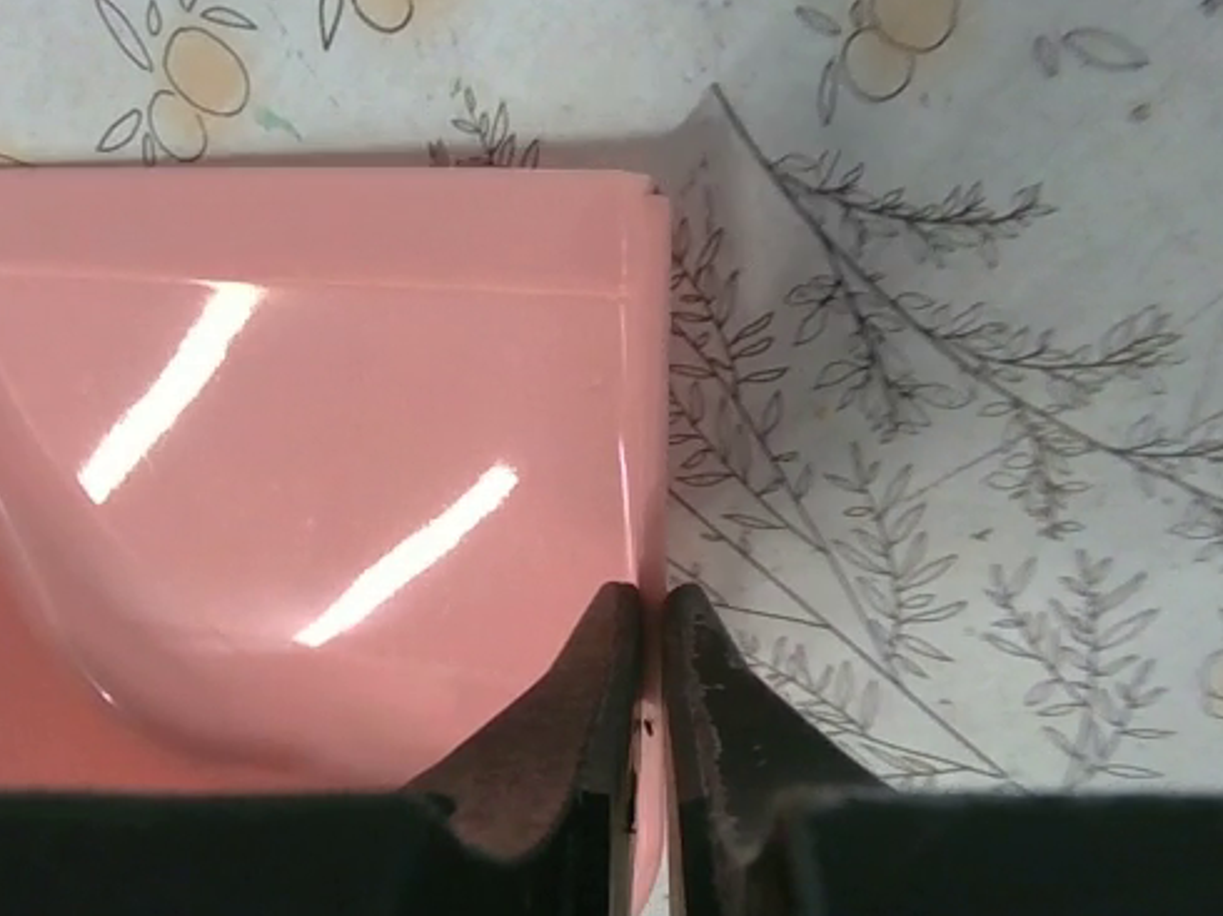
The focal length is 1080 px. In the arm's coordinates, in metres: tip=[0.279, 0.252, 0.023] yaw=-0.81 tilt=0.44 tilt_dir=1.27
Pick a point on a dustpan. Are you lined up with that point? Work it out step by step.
Dustpan: pixel (240, 408)
Going straight down, the gripper lands at: (685, 532)
Error right in the image ≈ -0.073 m
Error up in the image ≈ 0.014 m
Image right, in the arm's axes = (cos(yaw), sin(yaw)) = (cos(-0.81), sin(-0.81)) = (0.689, -0.724)
Image up, in the arm's axes = (-sin(yaw), cos(yaw)) = (0.724, 0.689)
Move = error right * image right + error up * image up = -0.073 * (0.689, -0.724) + 0.014 * (0.724, 0.689) = (-0.040, 0.062) m
Goal = tip + move = (0.279, 0.252) + (-0.040, 0.062) = (0.239, 0.314) m
Length of the move = sqrt((-0.040)^2 + 0.062^2) = 0.074 m
Lined up (within 0.02 m)? 0.074 >= 0.02, so no
